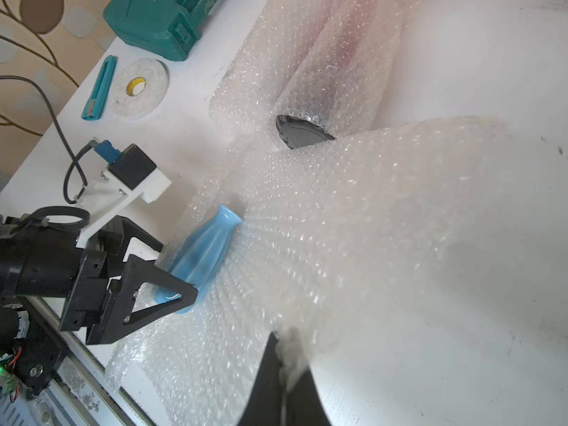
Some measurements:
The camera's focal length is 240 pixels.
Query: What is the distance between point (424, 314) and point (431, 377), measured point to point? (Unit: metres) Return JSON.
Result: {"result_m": 0.055}
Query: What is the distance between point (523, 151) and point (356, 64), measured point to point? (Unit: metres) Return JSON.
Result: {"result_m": 0.225}
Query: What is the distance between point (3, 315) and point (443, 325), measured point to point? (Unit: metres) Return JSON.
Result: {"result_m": 0.580}
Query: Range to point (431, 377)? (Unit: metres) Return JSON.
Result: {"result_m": 0.248}
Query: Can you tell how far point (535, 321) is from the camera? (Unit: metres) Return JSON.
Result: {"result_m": 0.245}
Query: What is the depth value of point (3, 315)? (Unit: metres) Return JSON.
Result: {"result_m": 0.337}
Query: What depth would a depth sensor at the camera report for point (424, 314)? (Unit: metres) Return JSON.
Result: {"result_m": 0.263}
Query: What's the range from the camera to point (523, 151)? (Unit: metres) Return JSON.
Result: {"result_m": 0.290}
